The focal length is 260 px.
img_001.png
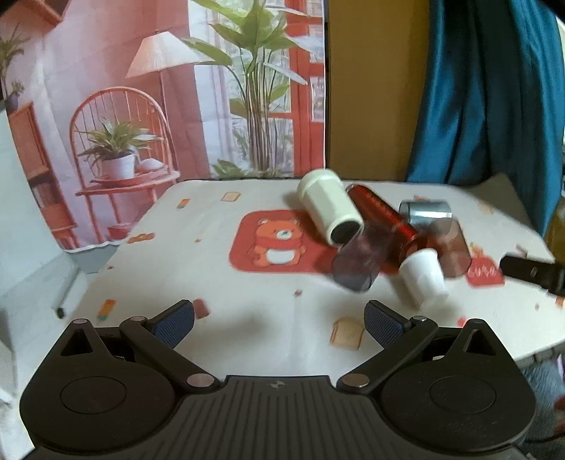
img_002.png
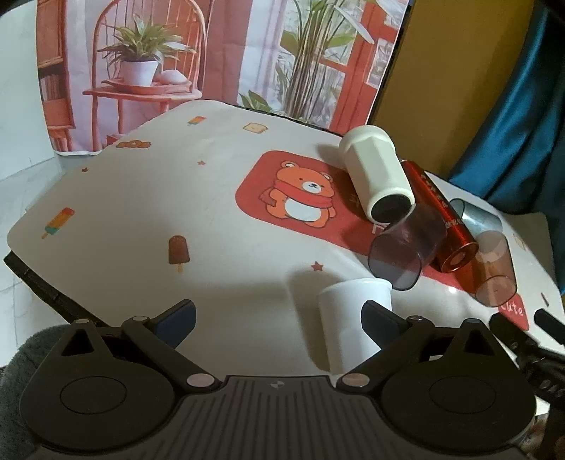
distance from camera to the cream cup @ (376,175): 30.5 cm.
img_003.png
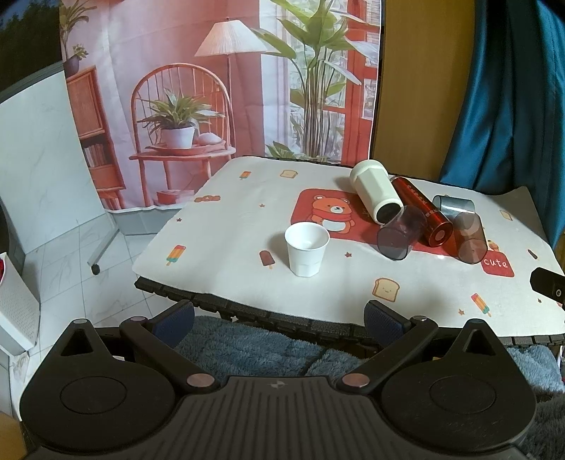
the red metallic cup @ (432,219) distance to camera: 43.6 cm.
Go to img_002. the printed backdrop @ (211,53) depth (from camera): 57.9 cm.
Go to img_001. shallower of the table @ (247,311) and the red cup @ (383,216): The table.
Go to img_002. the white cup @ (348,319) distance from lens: 17.6 cm.
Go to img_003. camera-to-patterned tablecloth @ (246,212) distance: 54.9 cm.
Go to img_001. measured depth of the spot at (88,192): 81.9 cm.
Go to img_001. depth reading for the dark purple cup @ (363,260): 33.2 cm.
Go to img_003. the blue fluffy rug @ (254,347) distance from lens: 27.7 cm.
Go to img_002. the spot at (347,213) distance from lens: 33.8 cm.
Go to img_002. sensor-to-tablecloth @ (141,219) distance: 26.2 cm.
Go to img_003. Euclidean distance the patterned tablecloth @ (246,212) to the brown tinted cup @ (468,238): 44.6 cm.
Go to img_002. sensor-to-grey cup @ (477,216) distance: 31.0 cm.
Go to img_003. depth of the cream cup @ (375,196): 48.3 cm.
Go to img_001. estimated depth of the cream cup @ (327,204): 42.9 cm.
